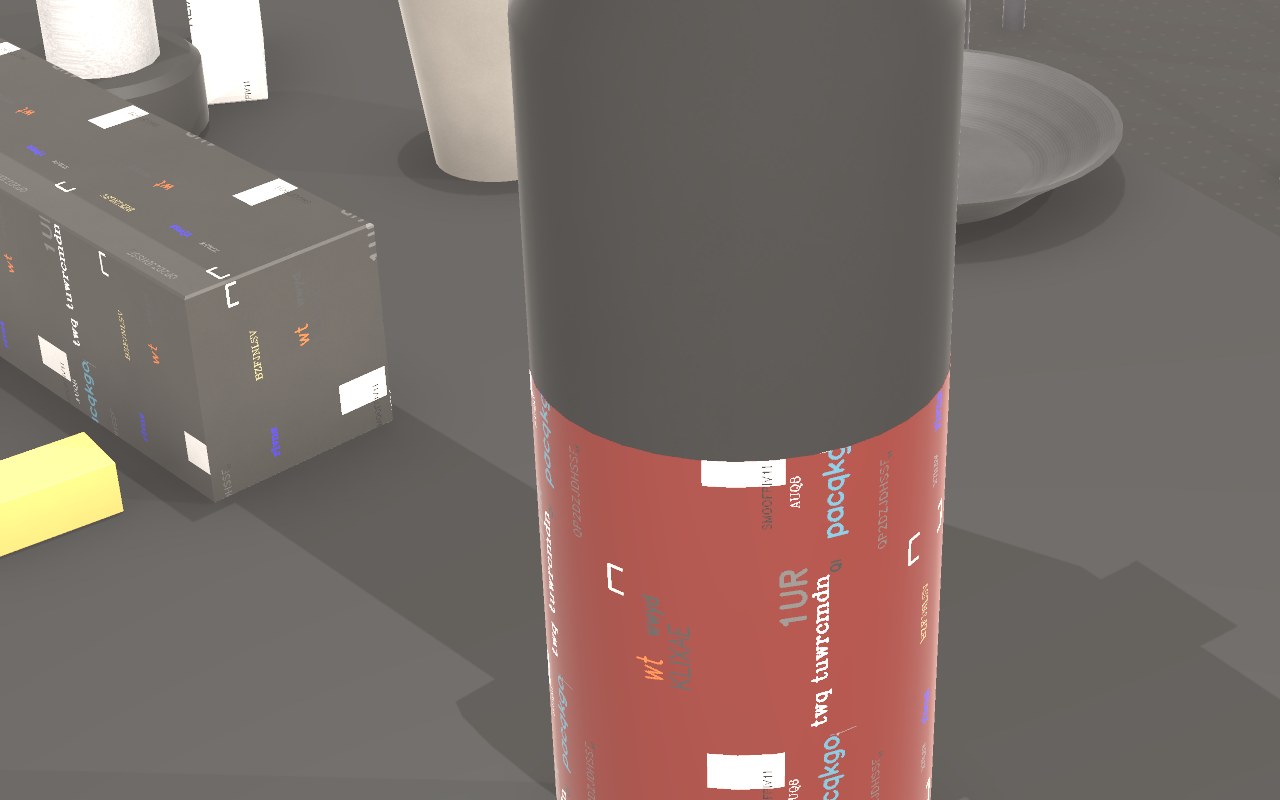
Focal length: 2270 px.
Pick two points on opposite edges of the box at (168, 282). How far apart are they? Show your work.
Physical size: about 10.1 cm
Opposite edges: (99, 423), (233, 154)
Apparent size = sqrt((233 - 99)^2 + (423 - 154)^2) = 301 px
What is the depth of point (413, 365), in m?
0.79
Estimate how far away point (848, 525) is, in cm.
45.0
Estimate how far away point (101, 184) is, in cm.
75.2
